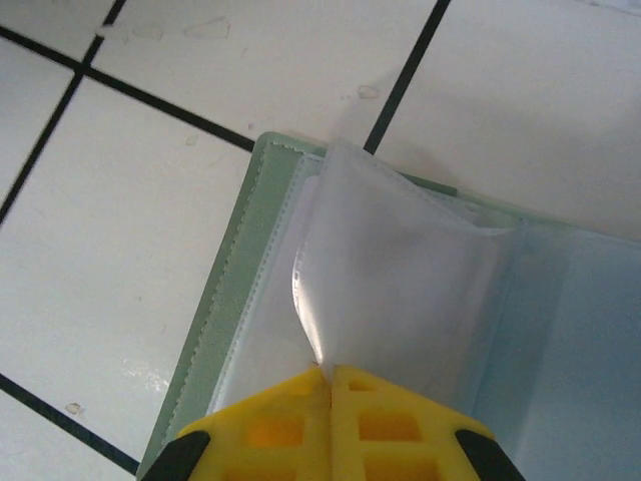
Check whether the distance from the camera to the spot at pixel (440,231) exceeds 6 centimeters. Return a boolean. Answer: true
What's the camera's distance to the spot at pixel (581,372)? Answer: The spot at pixel (581,372) sits about 9.7 centimeters away.
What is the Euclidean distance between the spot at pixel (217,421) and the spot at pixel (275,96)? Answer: Close to 9.4 centimeters.
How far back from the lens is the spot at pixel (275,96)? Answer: Around 12.2 centimeters.
